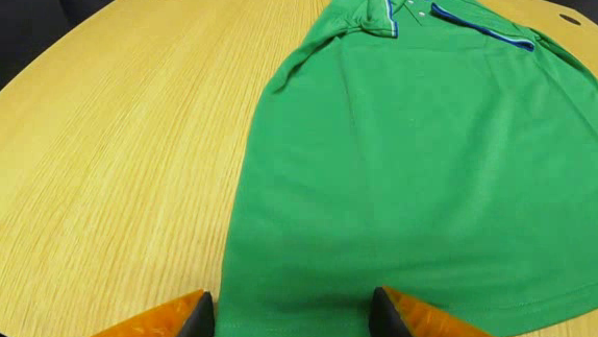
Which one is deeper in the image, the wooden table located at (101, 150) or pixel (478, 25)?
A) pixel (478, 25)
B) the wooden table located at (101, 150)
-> A) pixel (478, 25)
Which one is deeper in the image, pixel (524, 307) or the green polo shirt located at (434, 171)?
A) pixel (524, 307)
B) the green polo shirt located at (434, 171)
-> B) the green polo shirt located at (434, 171)
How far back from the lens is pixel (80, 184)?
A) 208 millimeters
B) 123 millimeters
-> A) 208 millimeters
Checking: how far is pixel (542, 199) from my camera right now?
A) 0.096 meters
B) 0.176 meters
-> B) 0.176 meters
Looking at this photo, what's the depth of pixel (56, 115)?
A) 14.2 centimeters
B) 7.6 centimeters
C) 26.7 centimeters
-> C) 26.7 centimeters
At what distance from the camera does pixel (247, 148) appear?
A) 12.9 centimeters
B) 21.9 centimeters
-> B) 21.9 centimeters
